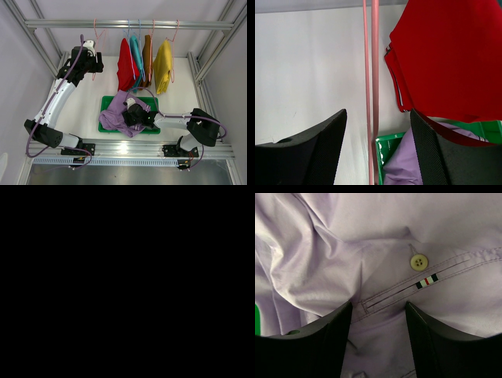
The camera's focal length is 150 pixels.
viewer distance to the red trousers at (448, 58) - 26 centimeters
the surface at (462, 171) camera range - 6 centimeters
the surface at (396, 172) vs the surface at (284, 22) farther - the surface at (284, 22)
depth of the surface at (429, 45) - 29 centimeters
nearer item, the surface at (439, 14) vs the surface at (389, 41) - the surface at (439, 14)
the surface at (277, 85) observed depth - 43 centimeters
